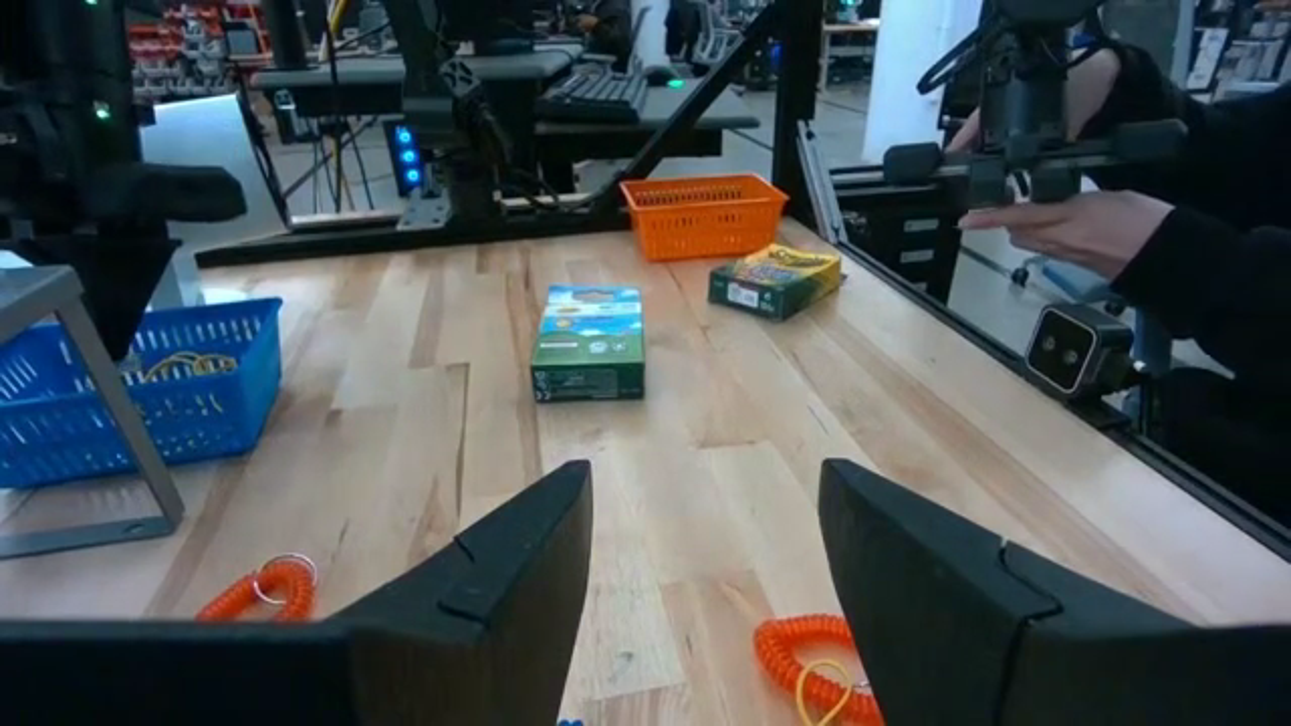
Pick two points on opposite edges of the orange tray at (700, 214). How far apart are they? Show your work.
Real size ≈ 15.0 cm
Edge pixels: (632, 221), (781, 213)
Size in pixels = sqrt((781 - 632)^2 + (221 - 213)^2) = 149 px
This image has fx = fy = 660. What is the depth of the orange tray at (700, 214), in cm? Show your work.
Distance = focal length * real size / size in pixels = 660 * 15.0 / 149 = 66.4 cm
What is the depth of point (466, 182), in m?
0.712
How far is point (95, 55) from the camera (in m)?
0.338
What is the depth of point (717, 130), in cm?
105.5
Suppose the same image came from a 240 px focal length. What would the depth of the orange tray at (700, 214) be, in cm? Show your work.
Distance = focal length * real size / size in pixels = 240 * 15.0 / 149 = 24.2 cm
